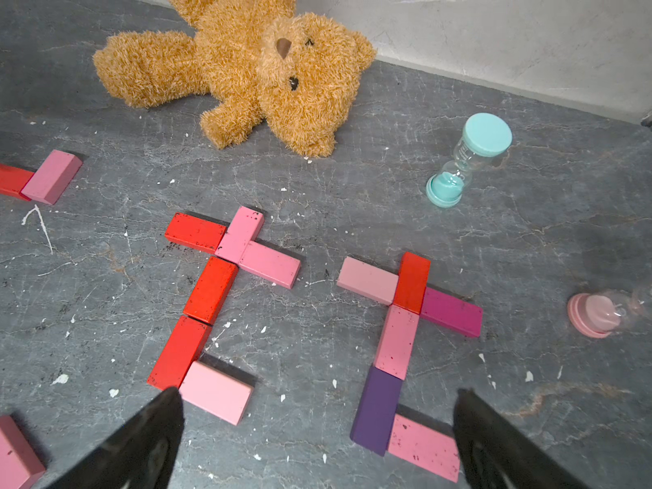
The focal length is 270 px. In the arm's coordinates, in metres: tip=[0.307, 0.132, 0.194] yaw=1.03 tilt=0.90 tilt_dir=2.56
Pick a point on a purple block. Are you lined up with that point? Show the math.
Purple block: at (377, 408)
Spot straight below the gripper: (313, 389)
Error right in the image ≈ 0.057 m
Error up in the image ≈ -0.014 m
Image right, in the arm's axes = (cos(yaw), sin(yaw)) = (cos(1.03), sin(1.03)) = (0.515, 0.857)
Image up, in the arm's axes = (-sin(yaw), cos(yaw)) = (-0.857, 0.515)
Move = error right × image right + error up × image up = 0.057 × (0.515, 0.857) + (-0.014) × (-0.857, 0.515) = (0.041, 0.042) m
New position = tip + move = (0.307, 0.132) + (0.041, 0.042) = (0.348, 0.174) m
Length of the move = √(0.041² + 0.042²) = 0.059 m
Lined up (within 0.02 m)? 0.059 ≥ 0.02, so no
